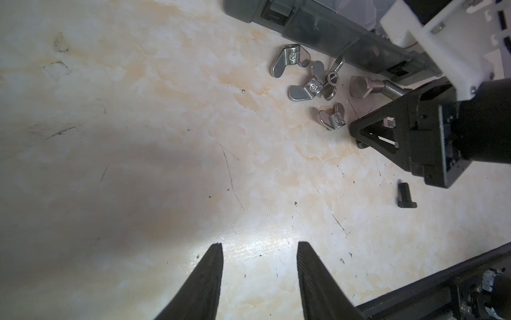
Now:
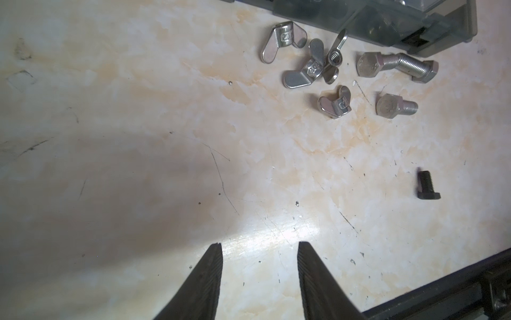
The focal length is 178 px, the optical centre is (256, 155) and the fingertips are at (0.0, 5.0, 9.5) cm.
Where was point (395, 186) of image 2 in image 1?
[379, 194]
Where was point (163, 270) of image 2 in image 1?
[172, 258]
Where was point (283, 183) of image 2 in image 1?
[284, 184]
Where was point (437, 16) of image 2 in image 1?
[415, 54]
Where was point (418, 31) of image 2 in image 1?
[400, 64]
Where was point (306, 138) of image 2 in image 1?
[306, 145]
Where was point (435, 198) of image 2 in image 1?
[412, 207]
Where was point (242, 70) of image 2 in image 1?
[253, 81]
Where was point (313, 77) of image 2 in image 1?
[314, 93]
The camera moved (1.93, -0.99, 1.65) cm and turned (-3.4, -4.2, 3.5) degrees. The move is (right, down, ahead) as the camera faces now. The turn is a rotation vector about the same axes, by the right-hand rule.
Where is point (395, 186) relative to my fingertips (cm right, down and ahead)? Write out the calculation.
Same point in image 1: (379, 194)
Lens distortion: small
Without the rotation = (379, 194) rotated by (3.4, 4.2, -3.5) degrees = (400, 177)
Parallax in y = 177 - 186 = -9 px, too small to triangulate
Depth ~ 21.6 cm
Right of the camera ~ 16.9 cm
Down from the camera ~ 3.5 cm
Offset = (right, down, depth) - fingertips = (16.9, 3.5, 21.6) - (0.0, 5.0, 9.5) = (16.9, -1.5, 12.1) cm
Between the fingers? no
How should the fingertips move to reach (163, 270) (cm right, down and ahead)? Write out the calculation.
Same point in image 1: (172, 258)
Lens distortion: small
Without the rotation = (172, 258) rotated by (3.4, 4.2, -3.5) degrees = (195, 246)
Parallax in x = 195 - 163 = 32 px
Pixels from centre = 195 - 256 = -61 px
Depth = (focal length * move right - pixels from centre * move ahead) / parallax = (178 * 1.93 - (-61) * 1.65) / 32 = (343.54 - (-100.65)) / 32 = 444.19 / 32 = 13.9 cm
Right of the camera ~ -7.2 cm
Down from the camera ~ 8.4 cm
Offset = (right, down, depth) - fingertips = (-7.2, 8.4, 13.9) - (0.0, 5.0, 9.5) = (-7.2, 3.4, 4.4) cm
Between the fingers? no
